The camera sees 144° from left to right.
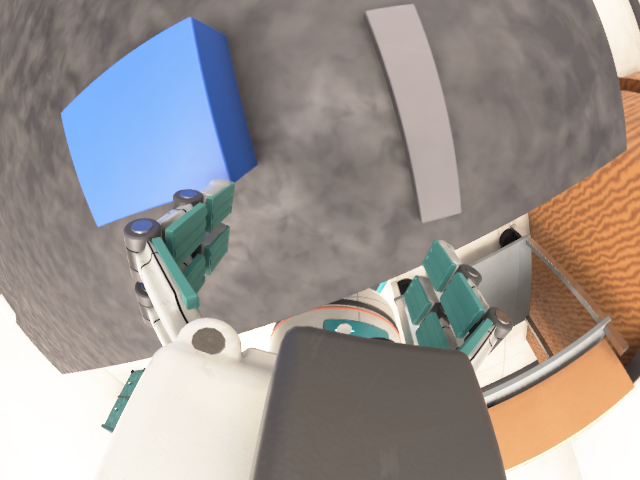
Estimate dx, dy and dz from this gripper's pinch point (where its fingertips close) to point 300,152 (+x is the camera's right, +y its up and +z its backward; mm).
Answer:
(-21, 75, -49)

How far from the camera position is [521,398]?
0.485 m

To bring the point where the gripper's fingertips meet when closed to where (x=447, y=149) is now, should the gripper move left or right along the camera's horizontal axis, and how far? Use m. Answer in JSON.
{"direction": "right", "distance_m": 0.095}

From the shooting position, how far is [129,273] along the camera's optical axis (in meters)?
0.281

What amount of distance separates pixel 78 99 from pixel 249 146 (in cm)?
16.6

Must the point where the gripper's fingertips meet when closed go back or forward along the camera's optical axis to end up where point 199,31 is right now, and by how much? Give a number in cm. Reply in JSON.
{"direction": "back", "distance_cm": 4.0}

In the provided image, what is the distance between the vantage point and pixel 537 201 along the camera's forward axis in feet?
0.653

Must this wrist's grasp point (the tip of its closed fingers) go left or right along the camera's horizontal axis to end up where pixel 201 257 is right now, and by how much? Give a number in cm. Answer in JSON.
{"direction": "left", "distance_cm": 6.3}

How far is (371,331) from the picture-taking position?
1.361 feet

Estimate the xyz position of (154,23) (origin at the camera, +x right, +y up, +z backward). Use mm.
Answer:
(-153, 200, -137)

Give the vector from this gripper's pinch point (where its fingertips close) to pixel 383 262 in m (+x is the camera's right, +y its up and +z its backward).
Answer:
(0.058, -0.019, -0.096)

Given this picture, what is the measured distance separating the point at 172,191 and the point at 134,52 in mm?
109

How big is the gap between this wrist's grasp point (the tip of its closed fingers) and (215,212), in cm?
6.7

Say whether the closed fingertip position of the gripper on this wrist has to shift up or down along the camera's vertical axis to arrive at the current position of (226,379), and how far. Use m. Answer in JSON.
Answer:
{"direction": "down", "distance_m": 0.024}

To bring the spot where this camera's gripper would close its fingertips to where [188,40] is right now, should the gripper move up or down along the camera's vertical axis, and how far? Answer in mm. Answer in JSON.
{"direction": "up", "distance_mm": 125}

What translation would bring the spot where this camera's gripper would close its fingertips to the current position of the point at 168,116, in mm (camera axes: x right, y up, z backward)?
(-103, 83, 19)

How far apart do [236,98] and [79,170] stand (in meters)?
0.160

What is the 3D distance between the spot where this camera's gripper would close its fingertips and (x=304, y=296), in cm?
13.8

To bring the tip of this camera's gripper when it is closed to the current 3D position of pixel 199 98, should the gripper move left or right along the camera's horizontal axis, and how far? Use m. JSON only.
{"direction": "left", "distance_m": 0.078}

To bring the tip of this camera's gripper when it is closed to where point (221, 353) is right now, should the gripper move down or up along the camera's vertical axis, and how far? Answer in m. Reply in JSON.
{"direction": "down", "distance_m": 0.021}
